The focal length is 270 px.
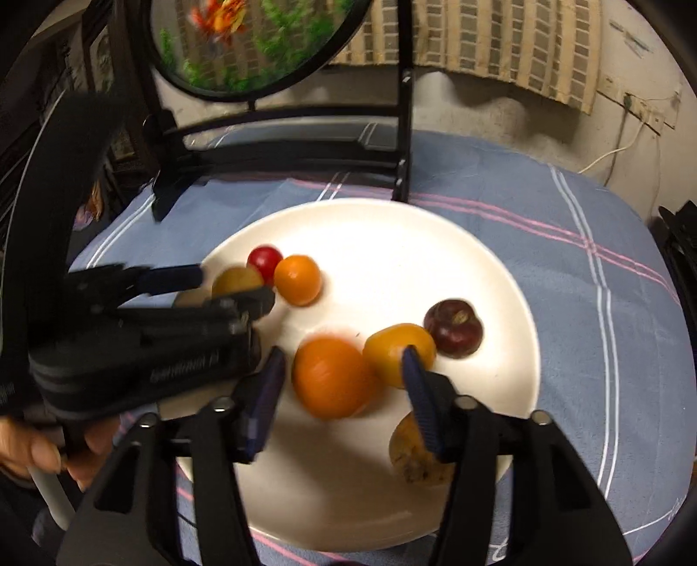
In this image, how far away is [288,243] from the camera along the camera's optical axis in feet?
0.743

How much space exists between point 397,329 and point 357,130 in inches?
15.02

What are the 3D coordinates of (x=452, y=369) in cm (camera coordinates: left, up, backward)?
(-7.0, -5.5, -15.8)

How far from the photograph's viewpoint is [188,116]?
988 mm

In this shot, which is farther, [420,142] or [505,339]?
[420,142]

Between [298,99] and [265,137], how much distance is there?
58.7 centimetres

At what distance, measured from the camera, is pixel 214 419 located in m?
0.064

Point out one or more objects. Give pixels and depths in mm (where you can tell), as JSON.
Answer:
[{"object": "orange", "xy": [333, 378]}, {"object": "brown fruit", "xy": [414, 456], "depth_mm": 104}, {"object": "dark red fruit", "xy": [454, 327], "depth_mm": 154}, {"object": "yellow-orange fruit", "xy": [394, 348], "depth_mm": 137}]

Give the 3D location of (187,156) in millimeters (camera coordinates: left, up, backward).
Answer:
(237, 194, -319)

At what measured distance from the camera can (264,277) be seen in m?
0.197

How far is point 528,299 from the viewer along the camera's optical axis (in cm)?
17.9

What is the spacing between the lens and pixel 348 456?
0.132 metres

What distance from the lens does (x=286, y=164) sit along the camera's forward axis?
29.2cm

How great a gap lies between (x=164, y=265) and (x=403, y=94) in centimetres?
29.5

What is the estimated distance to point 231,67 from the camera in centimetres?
20.2

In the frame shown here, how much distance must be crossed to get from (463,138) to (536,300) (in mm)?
310

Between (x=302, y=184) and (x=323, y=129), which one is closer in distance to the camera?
(x=302, y=184)

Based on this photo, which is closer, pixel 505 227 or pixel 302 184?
pixel 505 227
